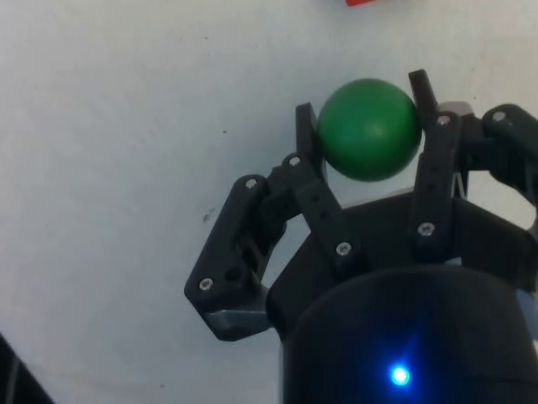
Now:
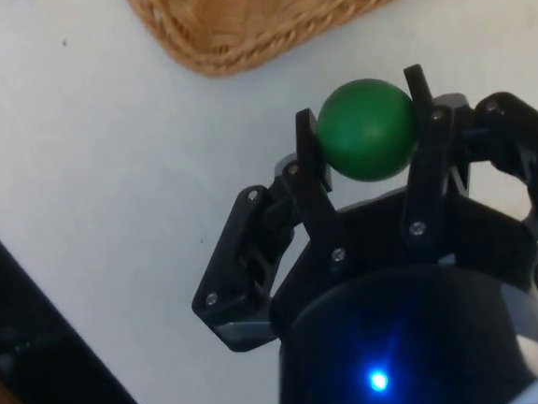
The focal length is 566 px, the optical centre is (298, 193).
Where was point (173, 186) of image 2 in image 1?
out of view
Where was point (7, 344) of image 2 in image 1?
out of view
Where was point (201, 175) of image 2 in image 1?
out of view
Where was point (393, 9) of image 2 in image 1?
out of view
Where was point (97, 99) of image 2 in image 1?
out of view
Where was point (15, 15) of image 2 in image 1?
out of view
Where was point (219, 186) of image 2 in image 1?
out of view
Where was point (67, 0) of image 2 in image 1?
out of view
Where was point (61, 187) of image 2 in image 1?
out of view
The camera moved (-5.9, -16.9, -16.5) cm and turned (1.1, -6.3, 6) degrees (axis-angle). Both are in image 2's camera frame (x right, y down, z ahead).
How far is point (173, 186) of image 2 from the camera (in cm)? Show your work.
Match in image 1: out of view, so can't triangulate
Estimated depth ≈ 45.4 cm
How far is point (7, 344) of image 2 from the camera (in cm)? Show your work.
Match in image 1: out of view, so can't triangulate
Estimated depth ≈ 171.2 cm
